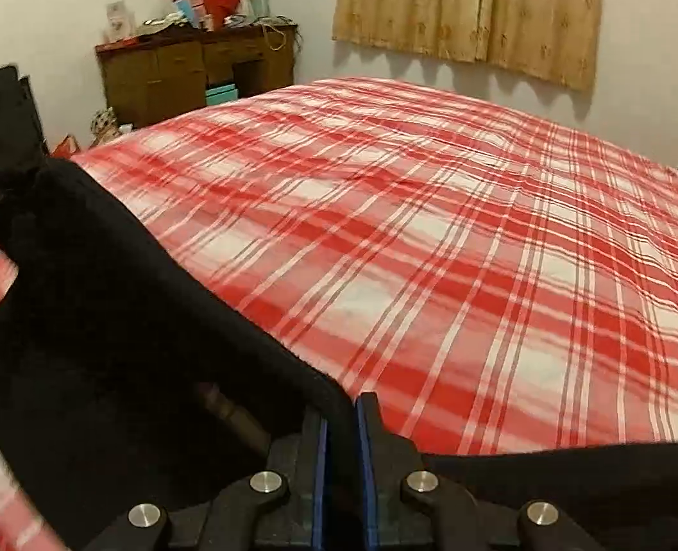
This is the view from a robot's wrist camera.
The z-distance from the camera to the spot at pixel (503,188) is 59.1 centimetres.
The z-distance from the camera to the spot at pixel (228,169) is 58.2 centimetres.
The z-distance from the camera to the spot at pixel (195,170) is 57.5 centimetres.
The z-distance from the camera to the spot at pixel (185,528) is 5.8 centimetres.
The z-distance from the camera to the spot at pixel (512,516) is 6.2 centimetres.
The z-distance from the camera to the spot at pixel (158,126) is 72.2 centimetres.
